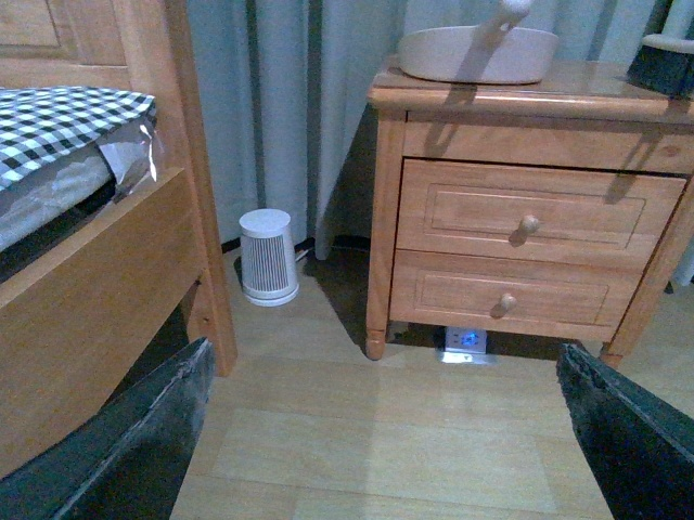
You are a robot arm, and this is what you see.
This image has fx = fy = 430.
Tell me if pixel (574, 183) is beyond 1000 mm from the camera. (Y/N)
N
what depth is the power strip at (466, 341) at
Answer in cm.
About 85.2 cm
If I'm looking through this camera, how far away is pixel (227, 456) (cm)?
About 66.6 cm
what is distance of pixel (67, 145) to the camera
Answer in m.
About 0.393 m
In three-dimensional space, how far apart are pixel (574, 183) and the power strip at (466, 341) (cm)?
About 37.5 cm
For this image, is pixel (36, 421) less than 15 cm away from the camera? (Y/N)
N
